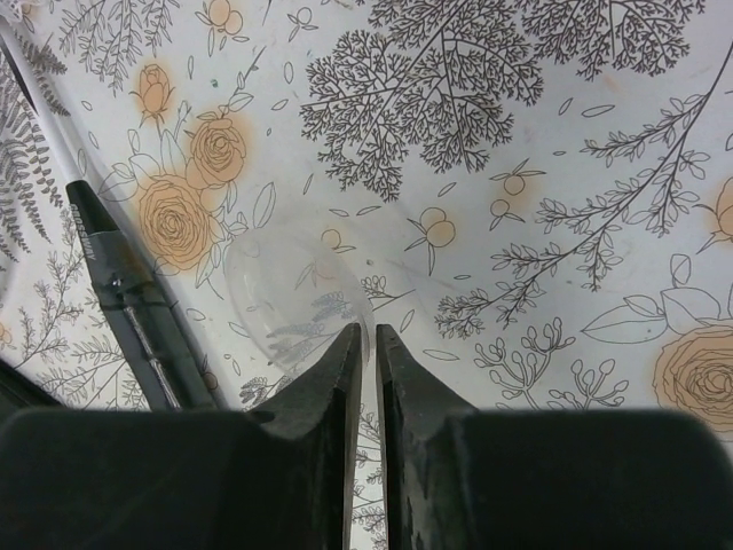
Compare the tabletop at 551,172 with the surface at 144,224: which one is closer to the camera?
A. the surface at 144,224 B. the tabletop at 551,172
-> B. the tabletop at 551,172
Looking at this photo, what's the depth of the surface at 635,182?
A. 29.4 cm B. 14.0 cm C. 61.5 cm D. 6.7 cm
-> B. 14.0 cm
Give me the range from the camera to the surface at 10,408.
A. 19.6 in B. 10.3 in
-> B. 10.3 in
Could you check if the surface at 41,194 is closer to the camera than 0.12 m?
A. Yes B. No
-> B. No
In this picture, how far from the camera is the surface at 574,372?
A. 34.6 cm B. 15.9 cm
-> B. 15.9 cm
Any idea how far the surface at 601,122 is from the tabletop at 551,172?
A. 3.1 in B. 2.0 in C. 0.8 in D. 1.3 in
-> C. 0.8 in
